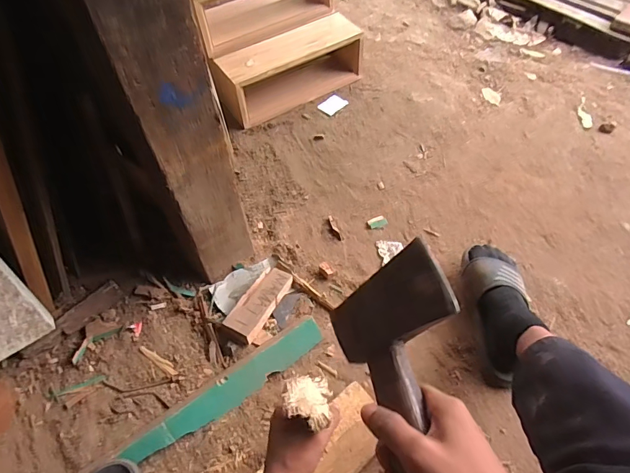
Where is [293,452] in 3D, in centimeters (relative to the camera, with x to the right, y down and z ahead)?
(-2.3, 23.3, 44.6)

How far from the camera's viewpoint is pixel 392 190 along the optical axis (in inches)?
39.45

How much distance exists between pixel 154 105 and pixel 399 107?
0.816 m

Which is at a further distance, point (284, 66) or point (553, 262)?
point (284, 66)

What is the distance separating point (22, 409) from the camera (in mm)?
702

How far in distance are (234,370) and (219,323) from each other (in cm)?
10.2

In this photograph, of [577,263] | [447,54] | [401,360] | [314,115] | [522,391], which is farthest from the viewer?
[447,54]

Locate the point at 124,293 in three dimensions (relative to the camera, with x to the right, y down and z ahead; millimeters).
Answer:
(-381, 114, 830)

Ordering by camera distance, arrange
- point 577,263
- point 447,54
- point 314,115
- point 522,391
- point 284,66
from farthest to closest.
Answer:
point 447,54 > point 314,115 > point 284,66 > point 577,263 > point 522,391

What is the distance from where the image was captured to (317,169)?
1.062m

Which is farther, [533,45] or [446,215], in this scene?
[533,45]

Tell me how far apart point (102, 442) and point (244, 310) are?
0.307 m

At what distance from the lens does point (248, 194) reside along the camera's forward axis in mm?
1010

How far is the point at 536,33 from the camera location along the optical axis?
1.438 metres

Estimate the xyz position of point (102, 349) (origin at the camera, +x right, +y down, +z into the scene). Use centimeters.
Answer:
(-39.1, 20.8, 76.3)

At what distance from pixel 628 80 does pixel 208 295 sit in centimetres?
137.4

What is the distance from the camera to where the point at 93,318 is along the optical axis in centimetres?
79.0

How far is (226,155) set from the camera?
2.146ft

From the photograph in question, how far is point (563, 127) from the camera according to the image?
111.9cm

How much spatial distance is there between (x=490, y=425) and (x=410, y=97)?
88.2 centimetres

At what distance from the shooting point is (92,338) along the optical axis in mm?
773

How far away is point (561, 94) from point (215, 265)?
111.4cm
